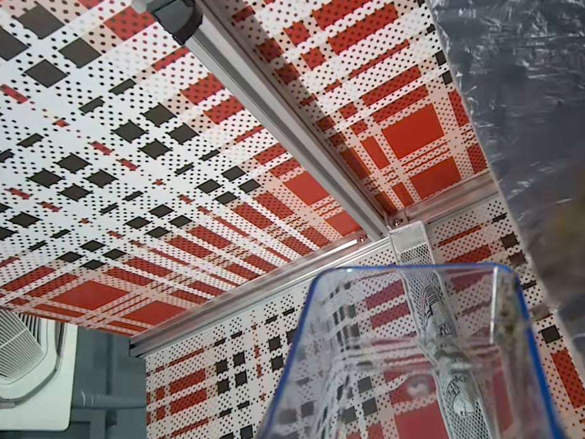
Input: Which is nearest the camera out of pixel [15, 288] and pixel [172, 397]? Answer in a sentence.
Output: That would be pixel [15, 288].
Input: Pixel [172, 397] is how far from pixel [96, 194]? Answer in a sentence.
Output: I get 43.2 cm.
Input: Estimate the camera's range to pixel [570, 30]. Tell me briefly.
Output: About 17.4 cm from the camera.
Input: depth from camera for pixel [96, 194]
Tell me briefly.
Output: Approximately 54.7 cm.
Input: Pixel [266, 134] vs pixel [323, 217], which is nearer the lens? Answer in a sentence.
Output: Pixel [266, 134] is closest.
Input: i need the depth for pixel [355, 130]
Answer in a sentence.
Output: I'd say 52.5 cm.
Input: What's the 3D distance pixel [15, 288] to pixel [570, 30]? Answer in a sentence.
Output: I'd say 71.6 cm.
